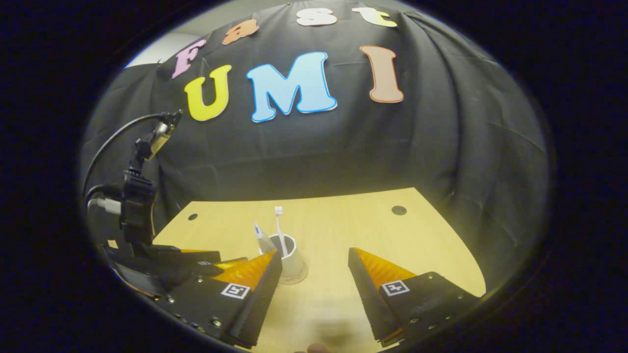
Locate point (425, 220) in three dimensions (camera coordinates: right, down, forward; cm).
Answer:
(35.8, 14.4, 40.5)

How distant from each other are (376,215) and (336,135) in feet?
1.160

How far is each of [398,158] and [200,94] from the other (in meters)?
1.011

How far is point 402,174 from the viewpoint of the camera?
2.000 ft

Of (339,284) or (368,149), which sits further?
(368,149)

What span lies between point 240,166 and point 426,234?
0.796 m

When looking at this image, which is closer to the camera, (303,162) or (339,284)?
(339,284)

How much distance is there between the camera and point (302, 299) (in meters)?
0.245

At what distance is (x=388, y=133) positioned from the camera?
21.32 inches

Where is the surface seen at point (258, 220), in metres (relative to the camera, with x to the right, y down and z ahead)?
(-0.201, 0.163, 0.529)

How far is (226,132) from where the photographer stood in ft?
2.039

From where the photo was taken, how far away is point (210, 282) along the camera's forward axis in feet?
0.208

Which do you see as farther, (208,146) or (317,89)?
(208,146)

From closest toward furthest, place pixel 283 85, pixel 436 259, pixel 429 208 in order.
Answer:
pixel 436 259
pixel 429 208
pixel 283 85

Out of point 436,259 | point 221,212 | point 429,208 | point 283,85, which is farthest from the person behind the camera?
point 221,212

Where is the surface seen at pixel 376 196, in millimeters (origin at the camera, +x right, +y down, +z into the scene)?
(244, 69, 587)

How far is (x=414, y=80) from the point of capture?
1.371 ft

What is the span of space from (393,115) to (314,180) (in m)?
0.442

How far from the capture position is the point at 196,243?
1.310ft

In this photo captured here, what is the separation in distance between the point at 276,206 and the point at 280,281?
0.364 m

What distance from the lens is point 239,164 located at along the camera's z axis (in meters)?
0.682

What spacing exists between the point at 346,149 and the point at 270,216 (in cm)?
40.4

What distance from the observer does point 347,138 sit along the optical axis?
56.8 cm
